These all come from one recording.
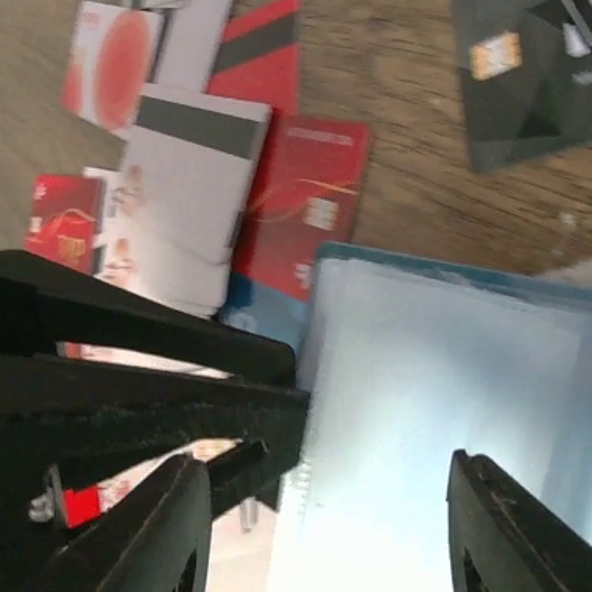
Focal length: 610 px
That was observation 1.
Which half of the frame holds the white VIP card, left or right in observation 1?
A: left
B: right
A
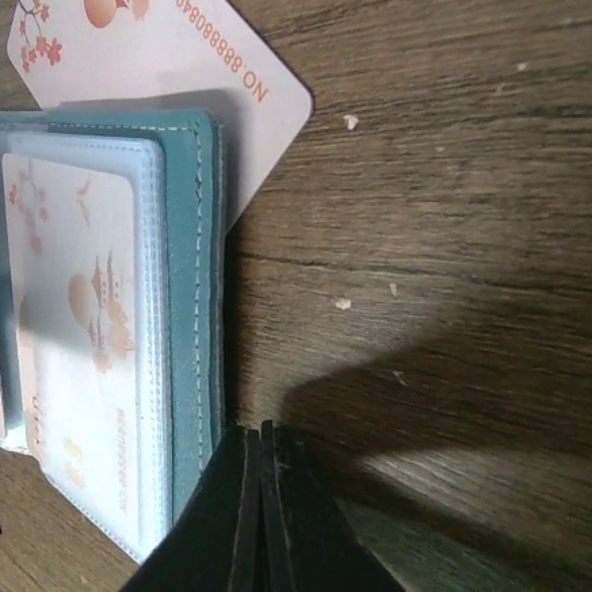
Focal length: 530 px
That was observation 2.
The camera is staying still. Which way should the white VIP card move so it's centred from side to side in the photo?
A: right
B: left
A
